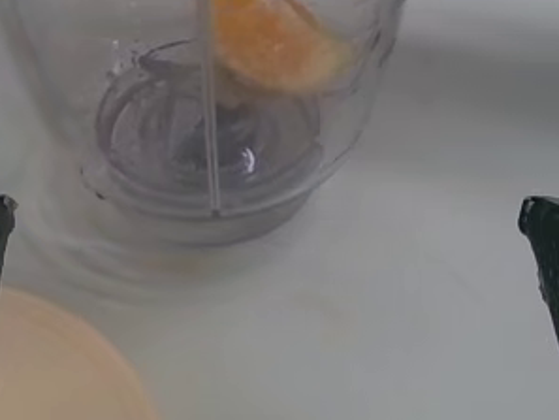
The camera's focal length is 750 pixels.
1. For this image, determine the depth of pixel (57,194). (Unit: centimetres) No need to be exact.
25
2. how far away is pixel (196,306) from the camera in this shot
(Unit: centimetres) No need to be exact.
22
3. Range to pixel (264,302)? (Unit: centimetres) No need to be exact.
22
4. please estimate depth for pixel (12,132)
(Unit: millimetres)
265
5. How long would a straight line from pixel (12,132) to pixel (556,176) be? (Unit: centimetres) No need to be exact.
19
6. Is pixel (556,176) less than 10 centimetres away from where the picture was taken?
no
